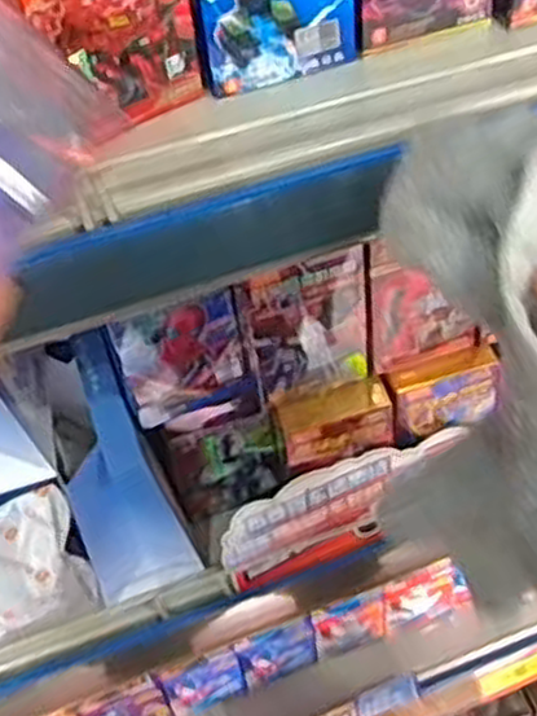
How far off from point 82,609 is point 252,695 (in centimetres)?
38.4

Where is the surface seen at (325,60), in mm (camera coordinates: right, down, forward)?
(28, -145, 457)

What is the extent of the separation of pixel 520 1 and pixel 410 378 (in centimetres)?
24.7

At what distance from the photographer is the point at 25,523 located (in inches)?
23.07

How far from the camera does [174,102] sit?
1.451ft

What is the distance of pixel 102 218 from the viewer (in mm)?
406

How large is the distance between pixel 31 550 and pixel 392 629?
0.522 metres

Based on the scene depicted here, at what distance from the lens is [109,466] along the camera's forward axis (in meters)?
0.576

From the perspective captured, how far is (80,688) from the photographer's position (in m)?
1.166

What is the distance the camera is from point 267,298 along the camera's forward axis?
54.0 centimetres

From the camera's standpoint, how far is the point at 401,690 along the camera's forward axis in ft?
3.205

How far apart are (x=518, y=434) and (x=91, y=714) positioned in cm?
71.6

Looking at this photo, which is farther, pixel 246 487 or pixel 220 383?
pixel 246 487

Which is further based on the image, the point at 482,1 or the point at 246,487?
the point at 246,487

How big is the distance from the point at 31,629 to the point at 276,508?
17.6cm

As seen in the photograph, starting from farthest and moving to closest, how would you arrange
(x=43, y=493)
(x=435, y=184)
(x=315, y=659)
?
(x=315, y=659), (x=43, y=493), (x=435, y=184)

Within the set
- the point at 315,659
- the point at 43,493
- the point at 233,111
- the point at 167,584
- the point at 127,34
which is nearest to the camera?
the point at 127,34

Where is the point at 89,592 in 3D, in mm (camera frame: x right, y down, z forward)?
(-120, 158, 667)

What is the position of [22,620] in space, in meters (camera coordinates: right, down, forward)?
(-0.155, 0.165, 0.625)

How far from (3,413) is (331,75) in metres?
0.247

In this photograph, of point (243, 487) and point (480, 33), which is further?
point (243, 487)

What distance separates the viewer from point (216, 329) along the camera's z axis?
57.4 cm

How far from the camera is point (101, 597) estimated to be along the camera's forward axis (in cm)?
66.6
